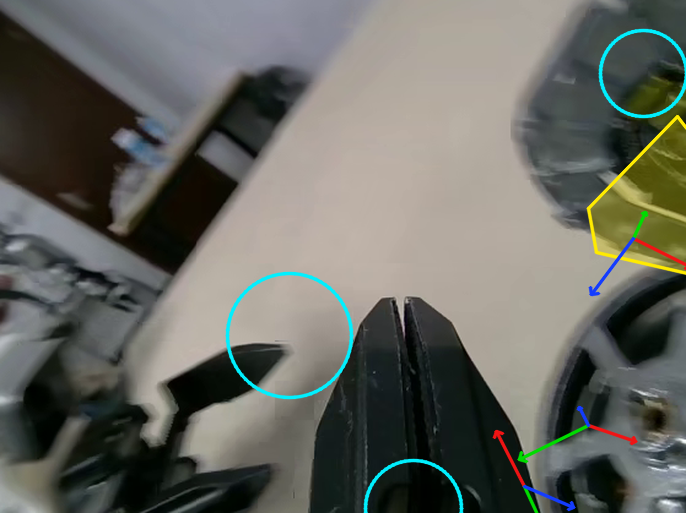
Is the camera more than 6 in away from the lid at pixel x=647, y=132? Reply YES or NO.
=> NO
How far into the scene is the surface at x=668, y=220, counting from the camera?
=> 4.2 in
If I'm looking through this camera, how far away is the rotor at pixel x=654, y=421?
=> 4.1 in
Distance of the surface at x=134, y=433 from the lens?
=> 9.9 in
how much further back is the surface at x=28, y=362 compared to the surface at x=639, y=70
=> 4.7 in
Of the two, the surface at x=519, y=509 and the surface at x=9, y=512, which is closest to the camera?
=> the surface at x=519, y=509
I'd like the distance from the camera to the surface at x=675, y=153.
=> 3.9 in
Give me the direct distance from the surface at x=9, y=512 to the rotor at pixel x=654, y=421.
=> 9.7 in
